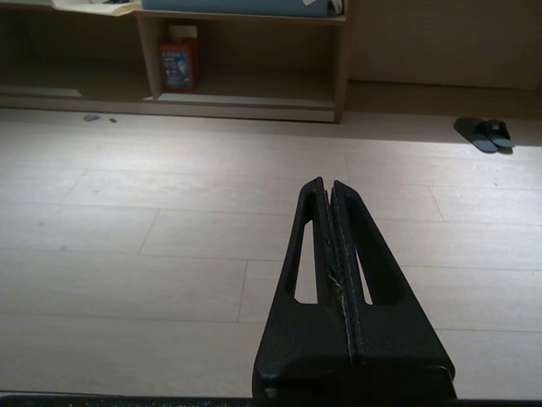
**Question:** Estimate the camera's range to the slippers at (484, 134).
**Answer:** 1.50 m

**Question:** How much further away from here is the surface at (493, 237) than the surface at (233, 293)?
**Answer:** 0.14 m

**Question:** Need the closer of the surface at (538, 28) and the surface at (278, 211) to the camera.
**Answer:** the surface at (278, 211)

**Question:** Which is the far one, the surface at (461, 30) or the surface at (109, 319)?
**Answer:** the surface at (461, 30)

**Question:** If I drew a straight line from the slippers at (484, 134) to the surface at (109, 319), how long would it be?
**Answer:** 1.55 m

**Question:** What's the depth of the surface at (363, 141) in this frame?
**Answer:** 1.49 m

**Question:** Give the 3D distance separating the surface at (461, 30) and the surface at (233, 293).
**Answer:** 1.78 m

